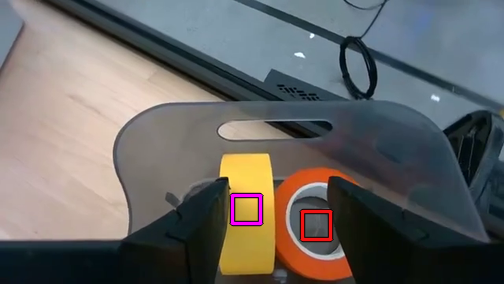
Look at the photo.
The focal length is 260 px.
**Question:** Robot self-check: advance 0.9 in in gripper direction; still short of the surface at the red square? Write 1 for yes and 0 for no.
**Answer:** 1

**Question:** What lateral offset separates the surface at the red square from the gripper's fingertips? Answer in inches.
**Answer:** right by 1.1 in

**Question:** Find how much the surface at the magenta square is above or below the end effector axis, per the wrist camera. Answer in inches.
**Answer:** down by 0.4 in

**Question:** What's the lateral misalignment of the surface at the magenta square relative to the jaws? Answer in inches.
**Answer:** left by 0.5 in

